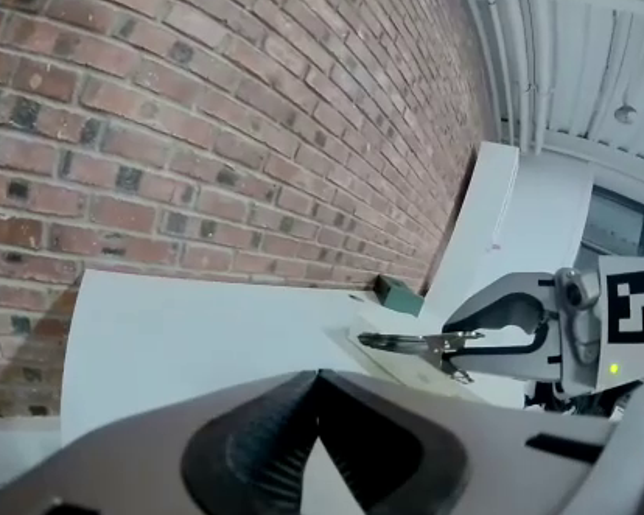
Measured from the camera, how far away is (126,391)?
0.165 meters

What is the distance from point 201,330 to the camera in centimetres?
31.5

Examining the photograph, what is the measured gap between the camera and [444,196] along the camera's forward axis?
1.353m

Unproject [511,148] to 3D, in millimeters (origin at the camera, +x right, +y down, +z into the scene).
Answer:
(1346, -776, 1329)

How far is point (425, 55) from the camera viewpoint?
738 millimetres

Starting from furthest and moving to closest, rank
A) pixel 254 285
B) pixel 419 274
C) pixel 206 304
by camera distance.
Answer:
pixel 419 274 → pixel 254 285 → pixel 206 304

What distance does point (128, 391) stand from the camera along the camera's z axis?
166 mm

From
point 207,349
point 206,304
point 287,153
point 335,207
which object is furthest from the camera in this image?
point 335,207

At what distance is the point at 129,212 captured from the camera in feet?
1.109

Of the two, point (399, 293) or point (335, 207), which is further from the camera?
point (399, 293)

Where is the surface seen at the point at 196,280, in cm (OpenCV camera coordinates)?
(-27.1, 5.1, 47.0)

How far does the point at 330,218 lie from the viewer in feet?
2.310

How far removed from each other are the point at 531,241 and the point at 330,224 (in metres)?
1.920

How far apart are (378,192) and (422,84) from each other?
0.506 metres

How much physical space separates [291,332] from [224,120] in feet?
1.396

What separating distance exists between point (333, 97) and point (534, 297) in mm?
613

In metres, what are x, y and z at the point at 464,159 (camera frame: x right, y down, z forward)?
(0.989, -0.682, 1.428)

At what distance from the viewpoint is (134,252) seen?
36.5 centimetres

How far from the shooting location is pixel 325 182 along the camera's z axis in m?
0.639

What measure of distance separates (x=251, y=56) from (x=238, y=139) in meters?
0.171

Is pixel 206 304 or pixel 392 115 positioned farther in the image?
pixel 392 115

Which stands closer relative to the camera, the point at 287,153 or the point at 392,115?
the point at 287,153

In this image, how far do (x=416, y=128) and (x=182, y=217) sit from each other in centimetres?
91.9
